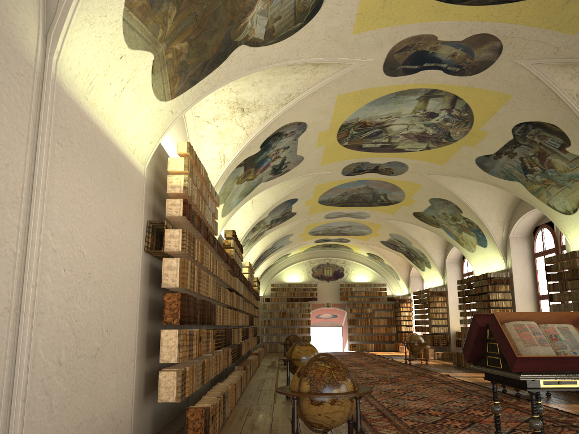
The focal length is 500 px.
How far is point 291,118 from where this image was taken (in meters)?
12.2

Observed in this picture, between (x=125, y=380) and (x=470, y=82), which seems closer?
(x=125, y=380)

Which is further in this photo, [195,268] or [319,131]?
[319,131]

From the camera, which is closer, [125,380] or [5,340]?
[5,340]

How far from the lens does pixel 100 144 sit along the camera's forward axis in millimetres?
5749

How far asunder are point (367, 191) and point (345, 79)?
35.2 feet

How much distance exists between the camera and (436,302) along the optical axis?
27.2 m

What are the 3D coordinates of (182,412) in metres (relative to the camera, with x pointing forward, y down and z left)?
(10.67, 3.96, 2.27)

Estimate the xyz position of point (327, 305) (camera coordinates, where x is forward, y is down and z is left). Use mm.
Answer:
(37009, 5792, -2776)

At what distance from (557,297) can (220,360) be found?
10.0m

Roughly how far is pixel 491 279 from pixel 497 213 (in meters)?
2.58

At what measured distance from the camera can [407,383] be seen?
15505mm

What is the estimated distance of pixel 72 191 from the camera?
16.3 ft

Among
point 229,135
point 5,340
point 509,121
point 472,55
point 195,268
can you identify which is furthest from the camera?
point 509,121

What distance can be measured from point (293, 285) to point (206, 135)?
2560cm

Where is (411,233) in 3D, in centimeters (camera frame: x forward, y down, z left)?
(2700, 36, -659)

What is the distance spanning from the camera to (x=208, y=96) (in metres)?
10.8

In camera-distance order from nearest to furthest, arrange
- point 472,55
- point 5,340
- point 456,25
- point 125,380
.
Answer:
point 5,340 → point 125,380 → point 456,25 → point 472,55

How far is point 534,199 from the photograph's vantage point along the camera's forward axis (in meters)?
16.0

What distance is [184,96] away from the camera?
7802 mm

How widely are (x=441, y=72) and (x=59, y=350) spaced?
1002 centimetres

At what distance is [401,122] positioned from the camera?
14349 millimetres

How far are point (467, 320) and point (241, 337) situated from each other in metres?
10.1
